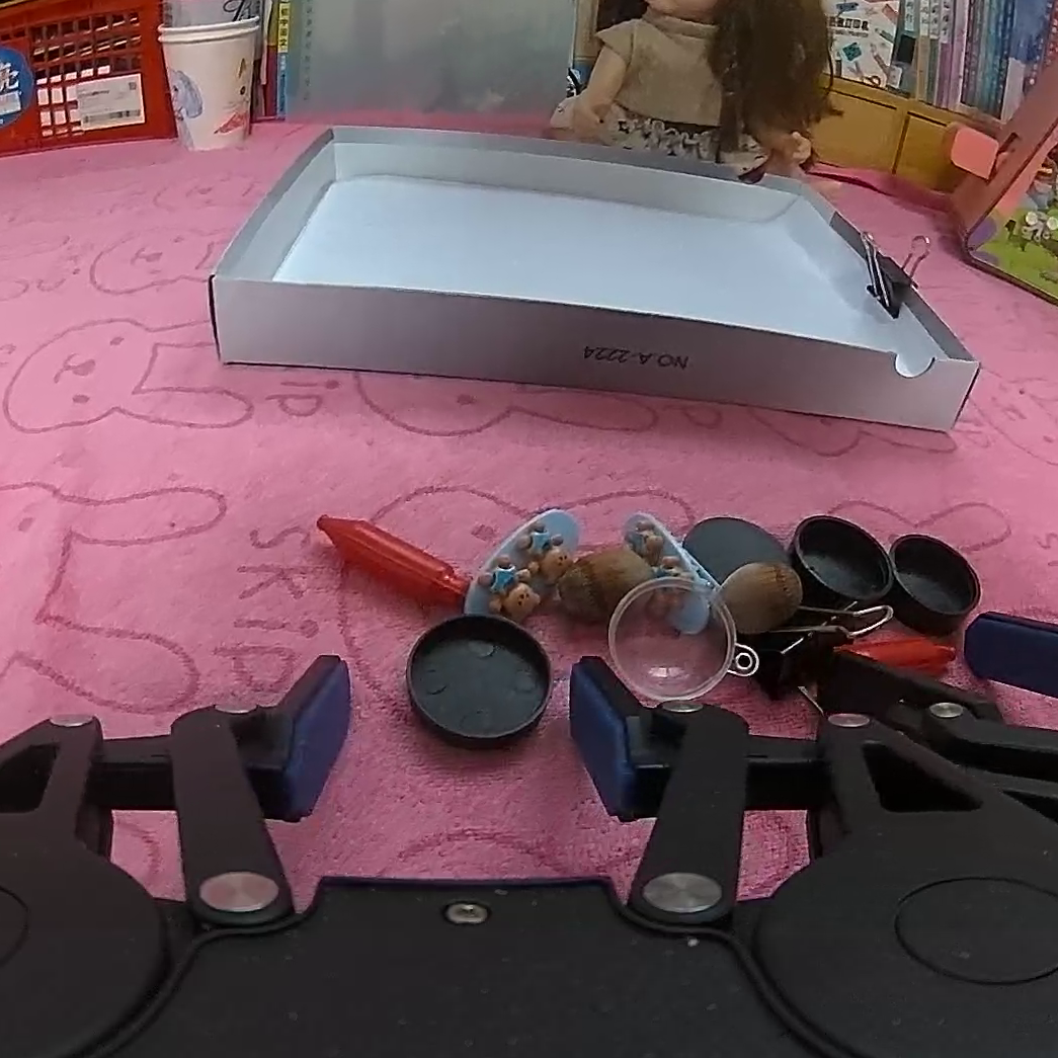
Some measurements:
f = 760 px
Input: Were the photo reflected across its horizontal midline, where would the paper cup end up, left or right?
Output: left
Input: A person stands across from the camera looking straight at it. To that person, is the red crayon on the left or right side of the paper cup?
Output: left
Input: Would the red crayon take up more of the picture if it were relocated to the paper cup's position?
Output: no
Input: Of the statements the black cap located at 479,694 is nearer or the paper cup is nearer, regarding closeness to the lens, which one holds?
Output: the black cap is nearer
Input: If the items were numbered upward starting from the bottom of the picture, which of the red crayon or the paper cup gets the smaller number?
Output: the red crayon
Input: If fog creeps into the image from the bottom edge, which of the black cap located at 479,694 or the paper cup is swallowed first?
Output: the black cap
